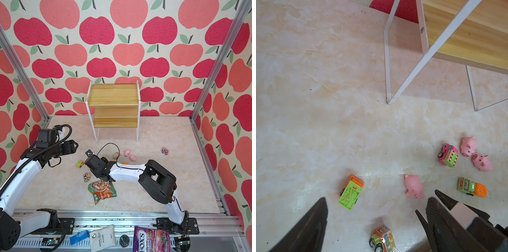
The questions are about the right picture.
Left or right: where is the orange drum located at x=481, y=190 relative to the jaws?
Hmm, right.
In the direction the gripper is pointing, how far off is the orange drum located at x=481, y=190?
Close to 15.1 cm.
